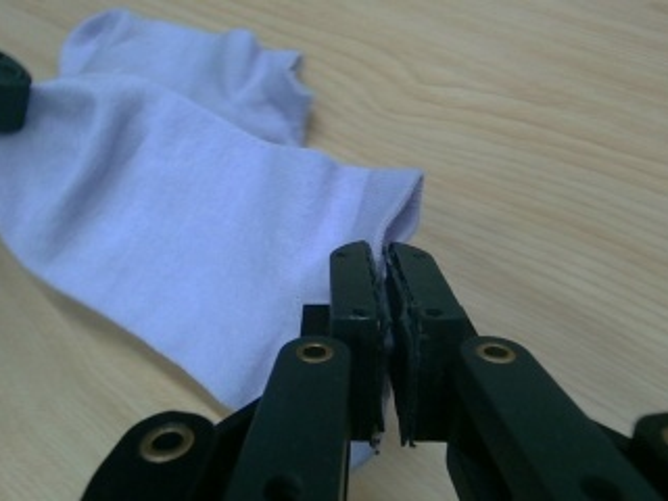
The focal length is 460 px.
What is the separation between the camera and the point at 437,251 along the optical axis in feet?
0.581

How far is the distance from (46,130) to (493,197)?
0.173 meters

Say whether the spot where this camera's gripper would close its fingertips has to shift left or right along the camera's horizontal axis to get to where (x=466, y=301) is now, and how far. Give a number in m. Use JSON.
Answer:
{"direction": "right", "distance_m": 0.039}

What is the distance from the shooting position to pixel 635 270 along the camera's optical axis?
0.529 ft

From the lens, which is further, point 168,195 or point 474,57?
point 474,57

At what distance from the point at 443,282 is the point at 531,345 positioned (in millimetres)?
86

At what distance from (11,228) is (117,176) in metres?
0.040

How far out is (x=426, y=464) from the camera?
0.458 ft

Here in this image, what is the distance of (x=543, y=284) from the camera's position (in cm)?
16.4

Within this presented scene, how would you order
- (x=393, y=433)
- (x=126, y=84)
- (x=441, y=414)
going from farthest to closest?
(x=126, y=84) → (x=393, y=433) → (x=441, y=414)

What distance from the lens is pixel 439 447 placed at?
5.56 inches

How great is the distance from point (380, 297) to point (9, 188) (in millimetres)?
147

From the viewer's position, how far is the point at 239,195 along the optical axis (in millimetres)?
158

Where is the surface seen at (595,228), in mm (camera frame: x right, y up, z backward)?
(100, 8, -172)

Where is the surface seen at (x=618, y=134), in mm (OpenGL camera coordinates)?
(123, 50, -193)

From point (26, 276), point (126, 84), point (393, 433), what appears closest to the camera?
point (393, 433)

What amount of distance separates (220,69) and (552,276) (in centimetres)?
19.2

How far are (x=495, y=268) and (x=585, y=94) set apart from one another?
0.103m

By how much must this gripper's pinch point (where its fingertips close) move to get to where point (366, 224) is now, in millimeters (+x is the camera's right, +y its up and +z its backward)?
(-1, 14, -16)

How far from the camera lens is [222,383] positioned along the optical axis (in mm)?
126

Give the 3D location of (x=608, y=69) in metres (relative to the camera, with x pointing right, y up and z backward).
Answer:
(0.130, 0.086, -0.212)

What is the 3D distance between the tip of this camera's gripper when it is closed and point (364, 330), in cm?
3.7

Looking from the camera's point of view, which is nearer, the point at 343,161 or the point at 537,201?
the point at 537,201

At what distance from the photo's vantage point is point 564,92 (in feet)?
0.686

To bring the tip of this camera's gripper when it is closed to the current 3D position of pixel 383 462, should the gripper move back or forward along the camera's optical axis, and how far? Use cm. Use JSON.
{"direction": "forward", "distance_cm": 2.9}

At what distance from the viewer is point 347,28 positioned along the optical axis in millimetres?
258

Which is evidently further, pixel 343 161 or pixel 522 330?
pixel 343 161
